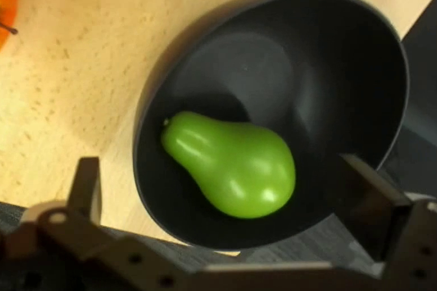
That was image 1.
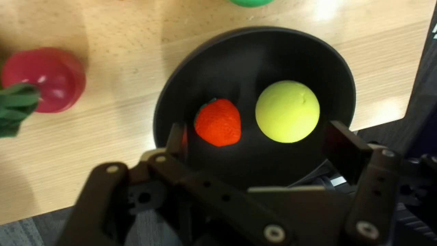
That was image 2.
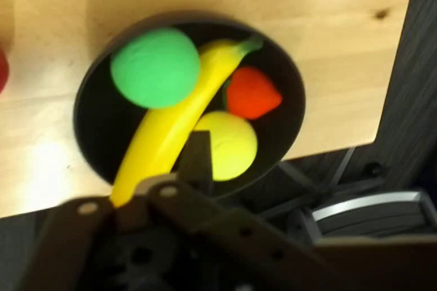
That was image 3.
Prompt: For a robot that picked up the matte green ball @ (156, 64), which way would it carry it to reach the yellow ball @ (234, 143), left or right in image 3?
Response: right

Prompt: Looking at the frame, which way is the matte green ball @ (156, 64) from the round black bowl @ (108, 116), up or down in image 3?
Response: up

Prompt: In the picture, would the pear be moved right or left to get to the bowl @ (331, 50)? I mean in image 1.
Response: right

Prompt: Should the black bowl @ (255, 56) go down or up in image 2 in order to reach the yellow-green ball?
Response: down

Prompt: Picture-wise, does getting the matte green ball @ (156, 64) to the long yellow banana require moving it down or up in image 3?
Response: down

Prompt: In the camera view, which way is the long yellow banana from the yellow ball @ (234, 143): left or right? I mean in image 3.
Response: left

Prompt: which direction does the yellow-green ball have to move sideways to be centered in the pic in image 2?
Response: left

